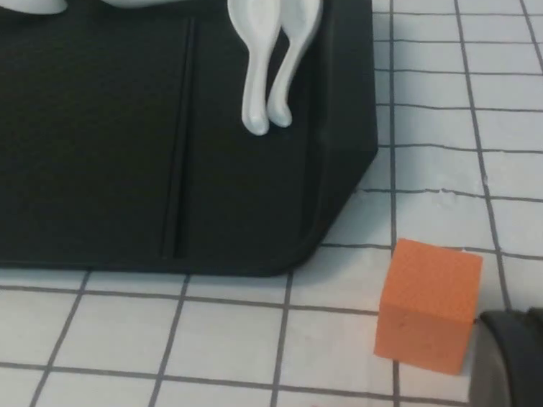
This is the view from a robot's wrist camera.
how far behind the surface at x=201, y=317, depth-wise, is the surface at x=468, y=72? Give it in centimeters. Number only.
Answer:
13.0
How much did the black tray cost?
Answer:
I can't tell the tray's price from the photo.
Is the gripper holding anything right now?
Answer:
It doesn't appear to be holding anything, though the dark part at the right edge is close to the orange block.
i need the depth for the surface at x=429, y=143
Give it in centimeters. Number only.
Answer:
36.6
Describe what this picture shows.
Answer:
A black tray with white spoons in it sits on a white surface with a dark grid pattern, with an orange block beside it and a dark, rounded part at the lower right edge.
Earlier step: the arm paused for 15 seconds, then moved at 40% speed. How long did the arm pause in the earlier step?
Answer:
The arm paused for 15 seconds.
